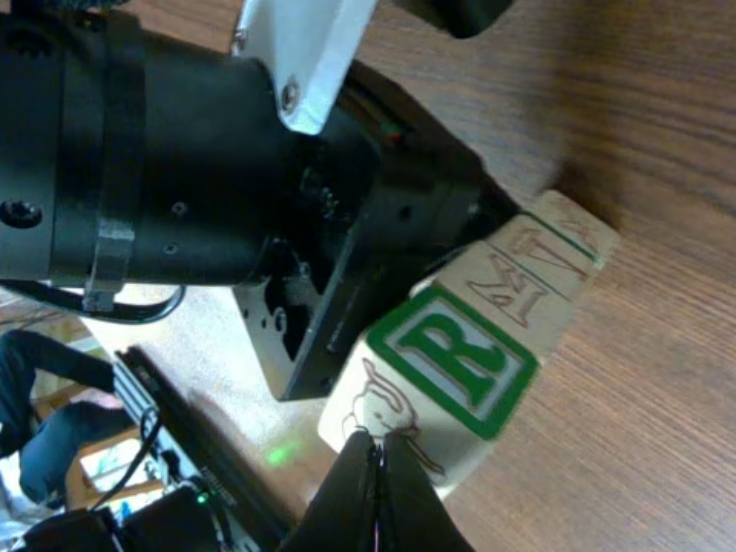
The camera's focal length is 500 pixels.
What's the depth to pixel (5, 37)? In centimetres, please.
8.5 centimeters
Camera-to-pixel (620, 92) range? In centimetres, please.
16.2 centimeters
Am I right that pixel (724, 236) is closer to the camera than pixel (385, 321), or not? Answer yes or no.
No
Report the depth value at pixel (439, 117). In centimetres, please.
21.1 centimeters
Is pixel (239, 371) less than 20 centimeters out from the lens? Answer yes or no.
No
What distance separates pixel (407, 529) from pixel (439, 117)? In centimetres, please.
18.3 centimeters
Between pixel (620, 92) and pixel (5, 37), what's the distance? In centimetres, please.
16.6 centimeters
